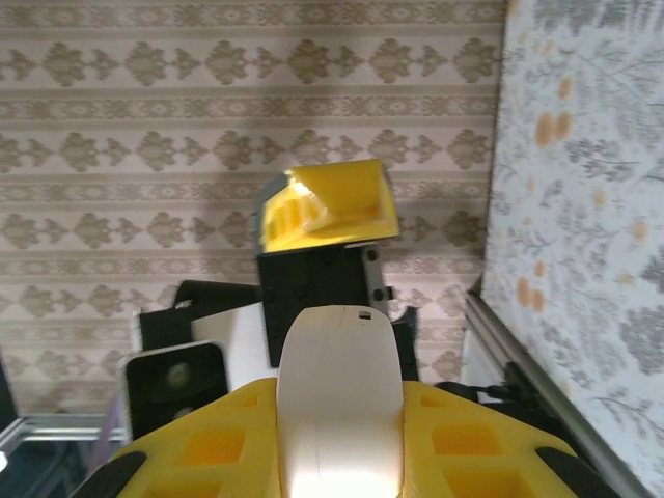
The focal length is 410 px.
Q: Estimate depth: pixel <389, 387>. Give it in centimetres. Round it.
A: 8 centimetres.
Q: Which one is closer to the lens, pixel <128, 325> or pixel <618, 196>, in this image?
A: Pixel <618, 196>.
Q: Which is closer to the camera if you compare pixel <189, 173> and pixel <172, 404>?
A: Pixel <172, 404>.
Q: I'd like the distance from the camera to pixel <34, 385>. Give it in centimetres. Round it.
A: 85 centimetres.
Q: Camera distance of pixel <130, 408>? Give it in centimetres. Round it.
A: 16 centimetres.
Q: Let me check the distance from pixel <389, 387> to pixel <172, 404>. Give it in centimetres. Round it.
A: 12 centimetres.
